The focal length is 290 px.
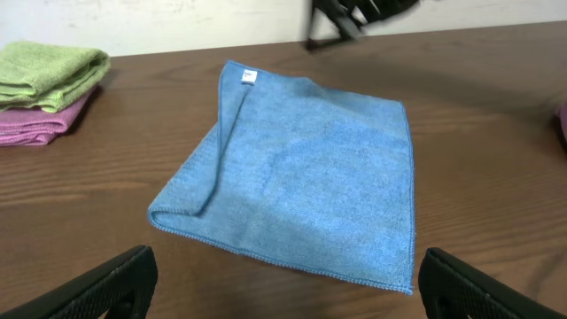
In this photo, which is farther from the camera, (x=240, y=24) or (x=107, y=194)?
(x=240, y=24)

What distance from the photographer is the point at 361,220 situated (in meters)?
0.280

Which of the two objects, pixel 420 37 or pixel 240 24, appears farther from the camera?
pixel 420 37

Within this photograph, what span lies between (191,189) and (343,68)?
362 millimetres

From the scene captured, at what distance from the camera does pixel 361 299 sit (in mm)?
225

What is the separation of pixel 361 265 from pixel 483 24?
78.9 cm

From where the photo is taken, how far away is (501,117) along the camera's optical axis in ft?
1.379

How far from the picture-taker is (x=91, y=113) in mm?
398

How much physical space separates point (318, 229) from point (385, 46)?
49.2 cm

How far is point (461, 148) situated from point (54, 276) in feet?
1.467

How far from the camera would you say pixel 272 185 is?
1.016 ft

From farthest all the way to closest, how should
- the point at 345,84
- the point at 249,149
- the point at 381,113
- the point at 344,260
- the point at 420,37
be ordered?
the point at 420,37 → the point at 345,84 → the point at 381,113 → the point at 249,149 → the point at 344,260

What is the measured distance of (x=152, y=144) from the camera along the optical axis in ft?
1.157

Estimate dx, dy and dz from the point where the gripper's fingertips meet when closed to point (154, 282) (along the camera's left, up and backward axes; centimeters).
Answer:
(4.4, -0.8, -0.2)

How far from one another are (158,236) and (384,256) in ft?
0.667

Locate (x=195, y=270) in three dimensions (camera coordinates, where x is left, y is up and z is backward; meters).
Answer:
(0.075, -0.092, -0.238)

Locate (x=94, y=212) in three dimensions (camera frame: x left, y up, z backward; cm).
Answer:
(18.6, -5.1, -27.7)

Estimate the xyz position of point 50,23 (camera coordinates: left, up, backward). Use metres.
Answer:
(0.410, 0.237, -0.495)

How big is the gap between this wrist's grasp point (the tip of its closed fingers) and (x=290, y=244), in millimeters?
168

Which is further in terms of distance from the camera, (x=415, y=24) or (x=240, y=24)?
(x=415, y=24)

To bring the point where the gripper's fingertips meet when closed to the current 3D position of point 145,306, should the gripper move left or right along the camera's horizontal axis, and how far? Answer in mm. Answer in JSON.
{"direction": "left", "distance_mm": 44}

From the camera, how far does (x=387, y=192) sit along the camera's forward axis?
30.7 centimetres

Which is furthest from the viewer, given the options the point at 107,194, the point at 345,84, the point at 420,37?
the point at 420,37

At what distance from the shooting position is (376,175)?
1.067 feet

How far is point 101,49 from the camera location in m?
0.537

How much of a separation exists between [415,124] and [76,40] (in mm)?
600

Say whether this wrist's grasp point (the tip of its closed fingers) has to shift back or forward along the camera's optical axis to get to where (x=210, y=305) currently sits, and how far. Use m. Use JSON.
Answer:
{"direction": "forward", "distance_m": 0.123}
